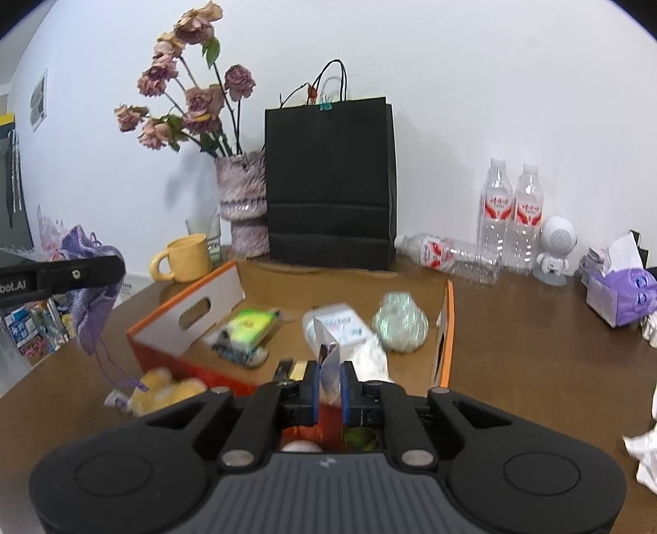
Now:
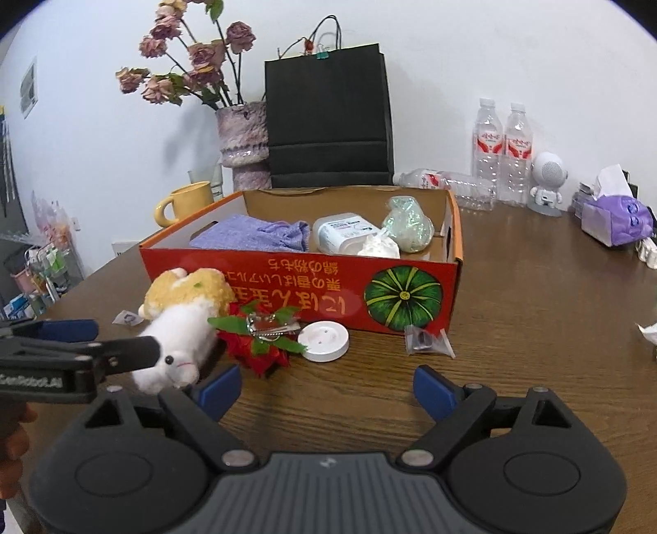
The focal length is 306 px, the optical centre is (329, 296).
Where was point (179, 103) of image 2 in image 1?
[176, 149]
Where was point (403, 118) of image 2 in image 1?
[409, 176]
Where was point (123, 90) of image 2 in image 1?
[122, 129]
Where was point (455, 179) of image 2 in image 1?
[459, 249]
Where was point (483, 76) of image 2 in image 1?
[495, 131]
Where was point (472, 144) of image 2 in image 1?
[480, 208]
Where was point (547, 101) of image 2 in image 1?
[562, 159]
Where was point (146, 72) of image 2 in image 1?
[145, 111]
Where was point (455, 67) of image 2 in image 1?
[466, 121]
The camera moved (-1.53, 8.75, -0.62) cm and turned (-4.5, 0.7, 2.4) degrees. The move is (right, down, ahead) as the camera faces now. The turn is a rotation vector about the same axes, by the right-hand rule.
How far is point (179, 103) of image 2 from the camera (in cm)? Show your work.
Match in image 1: (176, 149)
Lens distortion: too large to triangulate
Depth by eye ≈ 53.0 cm
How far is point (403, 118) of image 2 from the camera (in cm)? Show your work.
Match in image 1: (409, 176)
Lens distortion: too large to triangulate
Depth by eye ≈ 58.1 cm
